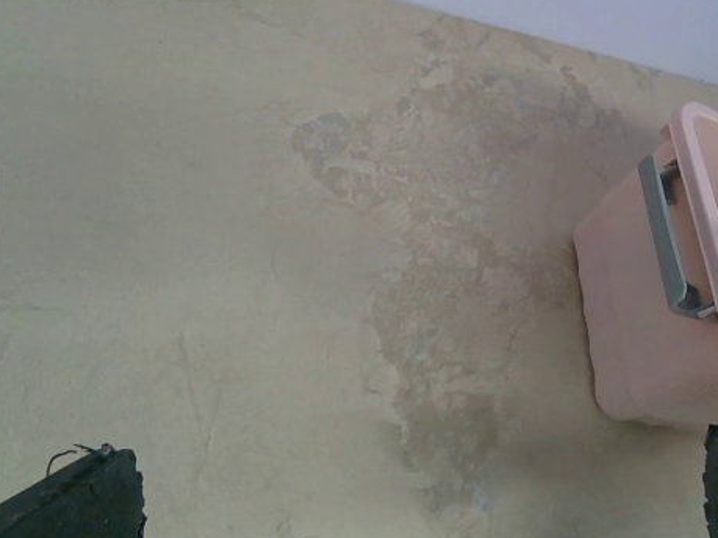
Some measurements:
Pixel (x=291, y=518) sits 0.33 m from the camera.
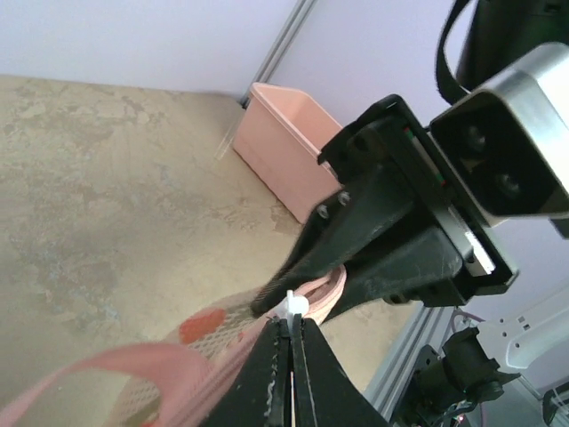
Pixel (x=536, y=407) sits 0.72 m from the camera.
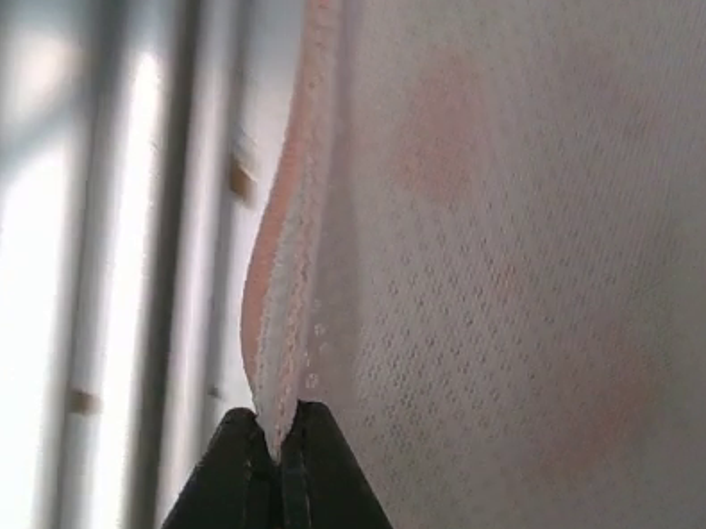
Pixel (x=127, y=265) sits 0.16 m from the camera.
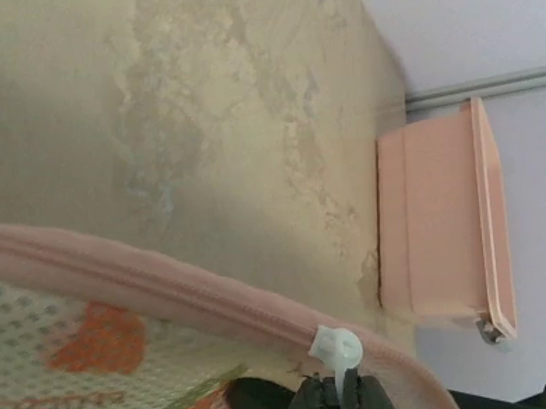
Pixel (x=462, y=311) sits 0.60 m from the camera.
